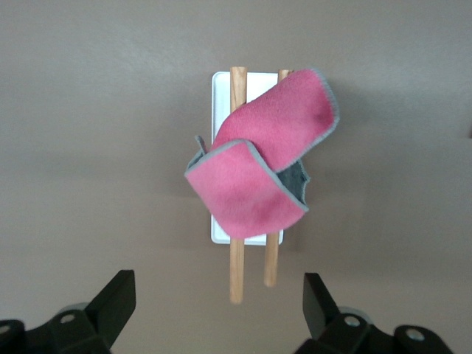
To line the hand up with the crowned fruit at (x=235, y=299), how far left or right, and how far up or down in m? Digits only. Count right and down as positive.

not in this picture

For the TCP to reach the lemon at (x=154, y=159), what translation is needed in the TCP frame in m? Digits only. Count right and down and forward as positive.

lemon not visible

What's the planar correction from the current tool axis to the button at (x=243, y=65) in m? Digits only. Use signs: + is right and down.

not in view

